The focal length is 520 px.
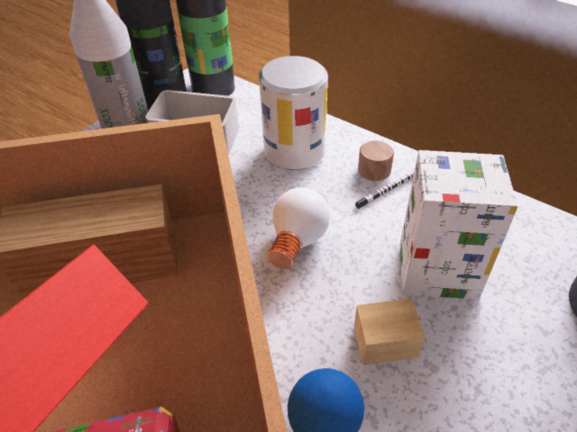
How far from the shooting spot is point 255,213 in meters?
0.56

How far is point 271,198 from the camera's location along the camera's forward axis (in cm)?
57.8

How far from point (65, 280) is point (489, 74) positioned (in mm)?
691

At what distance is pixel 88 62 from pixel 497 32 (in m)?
0.54

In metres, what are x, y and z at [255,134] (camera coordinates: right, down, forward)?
(-0.041, -0.103, 0.660)

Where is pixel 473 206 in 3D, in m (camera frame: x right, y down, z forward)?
(0.143, -0.007, 0.393)

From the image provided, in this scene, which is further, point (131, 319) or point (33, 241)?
point (33, 241)

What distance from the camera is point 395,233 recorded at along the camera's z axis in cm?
53.8

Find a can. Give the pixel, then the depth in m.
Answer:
[293,112], 0.547 m

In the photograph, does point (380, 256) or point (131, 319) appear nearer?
point (131, 319)

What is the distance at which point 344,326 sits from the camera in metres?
0.46

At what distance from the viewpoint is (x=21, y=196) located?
0.49 meters

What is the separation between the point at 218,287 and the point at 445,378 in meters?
0.22

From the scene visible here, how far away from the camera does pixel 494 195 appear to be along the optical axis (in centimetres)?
39.6

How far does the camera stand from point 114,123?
24.61 inches

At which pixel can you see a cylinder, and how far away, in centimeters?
[375,160], 57.4 centimeters

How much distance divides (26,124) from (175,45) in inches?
69.27

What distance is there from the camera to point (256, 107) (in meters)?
0.70

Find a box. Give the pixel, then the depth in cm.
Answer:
(454, 223), 40.8 cm

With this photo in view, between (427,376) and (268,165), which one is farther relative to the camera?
(268,165)

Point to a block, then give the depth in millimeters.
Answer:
(81, 225), 458 millimeters
